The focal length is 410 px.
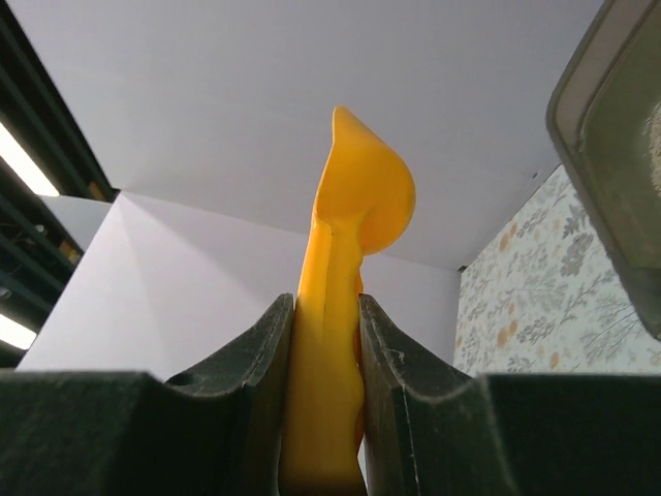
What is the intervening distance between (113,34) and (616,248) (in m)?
0.78

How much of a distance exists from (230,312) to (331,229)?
87.4cm

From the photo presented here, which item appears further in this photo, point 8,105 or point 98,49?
point 8,105

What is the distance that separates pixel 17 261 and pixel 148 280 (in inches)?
72.43

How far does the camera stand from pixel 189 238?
3.489 ft

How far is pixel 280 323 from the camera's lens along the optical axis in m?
0.11

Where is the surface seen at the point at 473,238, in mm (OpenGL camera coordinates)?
(329, 33, -936)

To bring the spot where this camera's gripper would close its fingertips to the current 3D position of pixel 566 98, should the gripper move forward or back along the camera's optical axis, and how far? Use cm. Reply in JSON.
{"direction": "forward", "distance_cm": 29.5}

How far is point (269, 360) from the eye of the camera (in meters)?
0.09

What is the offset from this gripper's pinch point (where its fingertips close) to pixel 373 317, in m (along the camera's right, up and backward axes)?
(0.014, 0.000, 0.031)

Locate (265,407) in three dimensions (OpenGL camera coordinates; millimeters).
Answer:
(-13, -30, -79)

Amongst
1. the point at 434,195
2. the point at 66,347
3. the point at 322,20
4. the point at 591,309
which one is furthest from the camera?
the point at 66,347

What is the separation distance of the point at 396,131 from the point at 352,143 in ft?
1.84

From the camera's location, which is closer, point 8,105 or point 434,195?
point 434,195

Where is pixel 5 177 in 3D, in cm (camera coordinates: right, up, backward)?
(-173.2, 40.1, -213.6)

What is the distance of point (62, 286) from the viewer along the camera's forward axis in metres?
2.63

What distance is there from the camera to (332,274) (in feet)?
0.47

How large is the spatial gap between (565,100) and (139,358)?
94.0 centimetres

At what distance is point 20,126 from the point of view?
211.5cm

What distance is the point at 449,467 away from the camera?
0.05 meters

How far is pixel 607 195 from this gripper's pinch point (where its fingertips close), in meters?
0.39

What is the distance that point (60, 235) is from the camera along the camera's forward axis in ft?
8.52

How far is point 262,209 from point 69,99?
0.47m

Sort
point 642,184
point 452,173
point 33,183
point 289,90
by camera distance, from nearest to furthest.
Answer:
point 642,184 → point 289,90 → point 452,173 → point 33,183

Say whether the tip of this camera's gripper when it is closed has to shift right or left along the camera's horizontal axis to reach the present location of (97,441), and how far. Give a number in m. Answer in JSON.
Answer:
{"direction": "left", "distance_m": 0.017}

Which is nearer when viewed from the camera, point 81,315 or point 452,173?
point 452,173

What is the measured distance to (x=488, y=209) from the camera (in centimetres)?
83.8
